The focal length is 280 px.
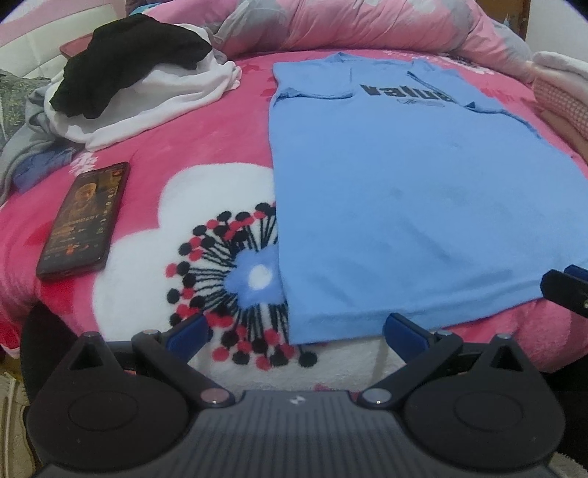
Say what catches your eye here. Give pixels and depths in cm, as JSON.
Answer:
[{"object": "bed", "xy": [206, 121], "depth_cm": 31.4}, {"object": "phone", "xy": [85, 221], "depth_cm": 19.5}, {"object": "shirt", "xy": [404, 191], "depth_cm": 20.7}]

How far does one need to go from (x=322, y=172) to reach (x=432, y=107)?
256 mm

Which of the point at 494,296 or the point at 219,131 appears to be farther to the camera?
the point at 219,131

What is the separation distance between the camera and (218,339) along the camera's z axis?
0.16 metres

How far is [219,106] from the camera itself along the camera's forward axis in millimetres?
353

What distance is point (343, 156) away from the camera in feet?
0.80

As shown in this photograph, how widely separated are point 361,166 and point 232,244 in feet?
0.44

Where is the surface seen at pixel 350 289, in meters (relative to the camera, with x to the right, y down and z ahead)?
(0.032, 0.022, 0.159)

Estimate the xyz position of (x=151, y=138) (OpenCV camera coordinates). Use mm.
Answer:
(-188, -148, 301)

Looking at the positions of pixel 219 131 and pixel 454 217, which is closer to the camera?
pixel 454 217

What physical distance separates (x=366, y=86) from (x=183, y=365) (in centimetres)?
46.3

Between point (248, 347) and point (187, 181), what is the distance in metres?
0.15

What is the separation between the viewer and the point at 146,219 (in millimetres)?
201

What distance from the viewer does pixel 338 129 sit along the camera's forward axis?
281 mm

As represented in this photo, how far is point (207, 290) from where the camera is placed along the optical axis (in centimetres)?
16.8

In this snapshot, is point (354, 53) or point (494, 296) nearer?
point (494, 296)

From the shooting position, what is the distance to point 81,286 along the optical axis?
163 millimetres

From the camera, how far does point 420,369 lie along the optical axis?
7.1cm
